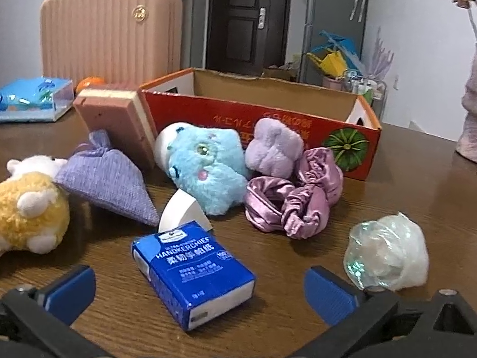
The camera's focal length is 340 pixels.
Does the blue handkerchief pack located at x=195, y=272 have a width larger than 100 mm?
Nope.
